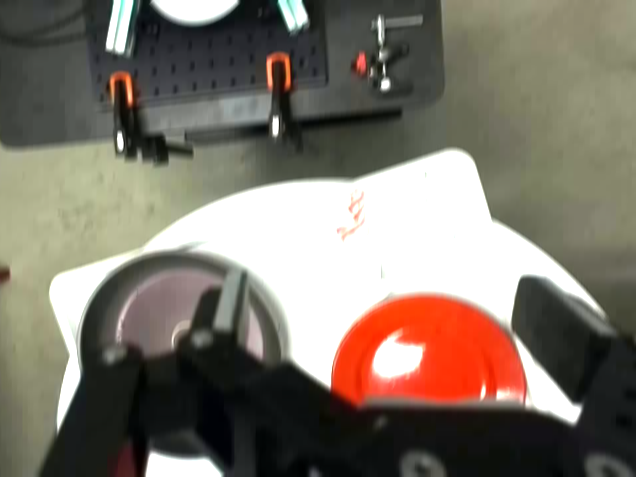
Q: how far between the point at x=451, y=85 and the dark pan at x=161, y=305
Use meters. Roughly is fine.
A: About 1.1 meters
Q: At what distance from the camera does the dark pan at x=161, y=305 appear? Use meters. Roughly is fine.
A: About 0.7 meters
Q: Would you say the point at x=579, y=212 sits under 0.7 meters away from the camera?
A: No
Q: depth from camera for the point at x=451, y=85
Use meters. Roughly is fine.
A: About 1.4 meters
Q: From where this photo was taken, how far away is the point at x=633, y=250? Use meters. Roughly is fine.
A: About 1.4 meters
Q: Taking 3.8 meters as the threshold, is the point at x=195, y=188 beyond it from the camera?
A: No
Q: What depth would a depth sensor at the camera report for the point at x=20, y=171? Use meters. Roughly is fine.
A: About 1.6 meters
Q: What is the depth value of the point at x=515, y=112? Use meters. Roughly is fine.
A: About 1.4 meters
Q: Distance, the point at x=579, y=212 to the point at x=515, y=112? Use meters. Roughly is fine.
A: About 0.3 meters
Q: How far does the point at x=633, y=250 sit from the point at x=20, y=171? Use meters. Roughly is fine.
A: About 1.9 meters
